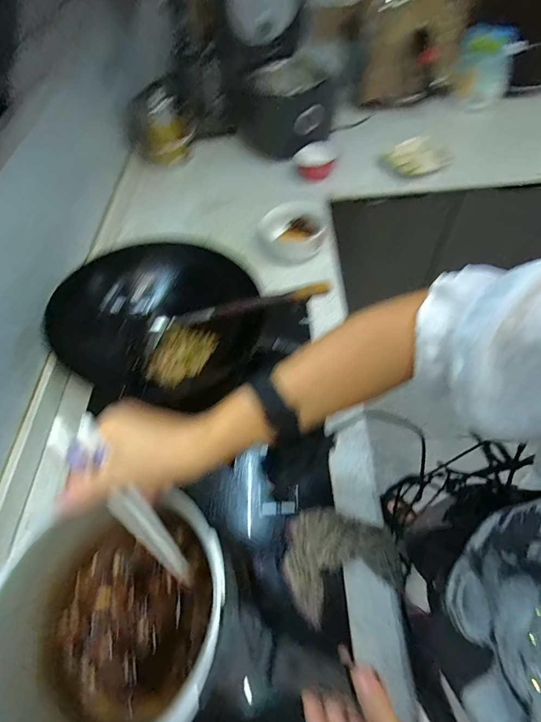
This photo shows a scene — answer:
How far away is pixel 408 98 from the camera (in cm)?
121.8

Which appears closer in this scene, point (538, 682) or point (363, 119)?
point (538, 682)

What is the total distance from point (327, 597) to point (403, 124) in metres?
1.331

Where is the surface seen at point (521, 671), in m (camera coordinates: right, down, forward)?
(0.172, 0.212, 0.251)

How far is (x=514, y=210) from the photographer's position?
3.383 feet

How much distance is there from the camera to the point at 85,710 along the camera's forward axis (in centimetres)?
37.0

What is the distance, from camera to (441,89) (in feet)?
3.880

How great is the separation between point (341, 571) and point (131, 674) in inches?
10.66

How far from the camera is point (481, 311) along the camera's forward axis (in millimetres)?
253

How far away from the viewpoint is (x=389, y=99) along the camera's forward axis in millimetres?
1264

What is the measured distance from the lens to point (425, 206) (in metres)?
1.081

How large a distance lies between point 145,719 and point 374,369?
42.0cm

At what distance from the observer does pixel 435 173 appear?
1.053m

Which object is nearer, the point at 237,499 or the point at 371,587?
the point at 371,587

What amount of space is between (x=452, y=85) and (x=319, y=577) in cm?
142.0

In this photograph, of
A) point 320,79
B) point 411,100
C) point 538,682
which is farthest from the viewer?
point 411,100

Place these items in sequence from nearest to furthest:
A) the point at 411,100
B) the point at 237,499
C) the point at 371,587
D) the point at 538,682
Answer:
the point at 538,682, the point at 371,587, the point at 237,499, the point at 411,100

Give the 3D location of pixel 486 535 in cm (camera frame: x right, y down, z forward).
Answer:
(19.8, 15.9, 33.6)

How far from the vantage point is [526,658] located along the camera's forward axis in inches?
9.87

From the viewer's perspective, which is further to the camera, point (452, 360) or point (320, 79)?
point (320, 79)

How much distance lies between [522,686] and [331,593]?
0.266 metres

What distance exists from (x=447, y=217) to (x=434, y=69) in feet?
1.579

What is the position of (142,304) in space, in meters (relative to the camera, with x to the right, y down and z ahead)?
(-0.211, -0.093, 0.601)
